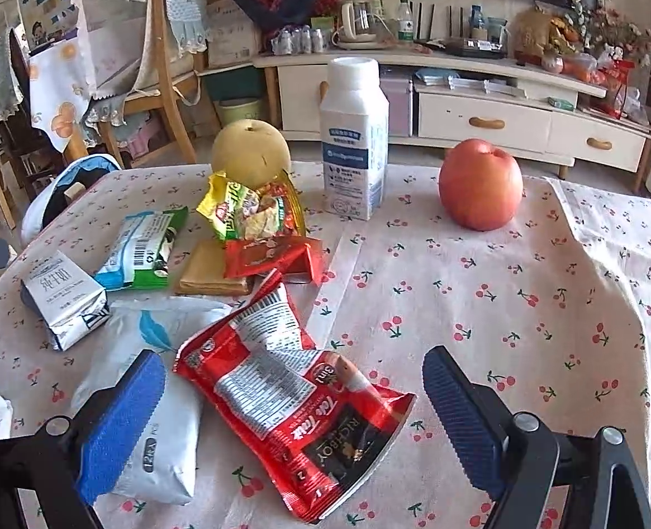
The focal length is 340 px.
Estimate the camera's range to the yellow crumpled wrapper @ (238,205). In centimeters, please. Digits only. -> 27.1
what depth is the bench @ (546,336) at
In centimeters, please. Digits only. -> 19.4
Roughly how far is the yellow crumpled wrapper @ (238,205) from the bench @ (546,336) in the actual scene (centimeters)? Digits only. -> 25.2
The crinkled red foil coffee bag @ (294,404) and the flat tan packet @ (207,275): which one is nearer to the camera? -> crinkled red foil coffee bag
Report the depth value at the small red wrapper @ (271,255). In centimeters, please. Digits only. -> 23.3
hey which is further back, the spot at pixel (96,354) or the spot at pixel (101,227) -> spot at pixel (101,227)
